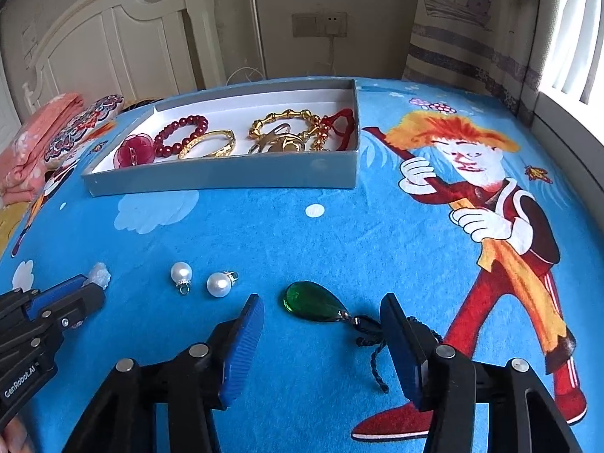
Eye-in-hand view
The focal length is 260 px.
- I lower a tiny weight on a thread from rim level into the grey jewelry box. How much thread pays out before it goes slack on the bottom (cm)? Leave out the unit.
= 2.9
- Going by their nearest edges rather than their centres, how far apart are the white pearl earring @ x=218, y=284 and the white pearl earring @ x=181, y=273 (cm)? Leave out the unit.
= 1.6
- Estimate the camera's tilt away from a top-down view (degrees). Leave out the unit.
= 42
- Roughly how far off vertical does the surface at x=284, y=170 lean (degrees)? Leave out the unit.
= 2
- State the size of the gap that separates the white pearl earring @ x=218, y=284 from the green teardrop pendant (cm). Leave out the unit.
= 3.1
